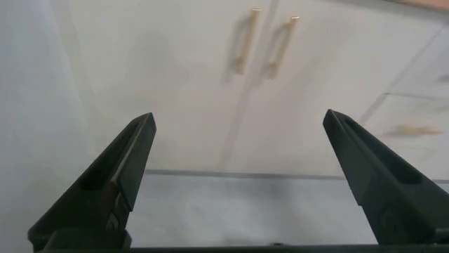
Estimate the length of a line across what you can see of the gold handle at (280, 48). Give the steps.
True size ≈ 14.5 cm
Endpoints: (270, 77), (293, 17)
Size in the image = sqrt((293 - 270)^2 + (77 - 17)^2) = 64 px
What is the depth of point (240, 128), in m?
0.697
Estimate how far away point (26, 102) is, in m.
0.396
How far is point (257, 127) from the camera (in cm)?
70.0
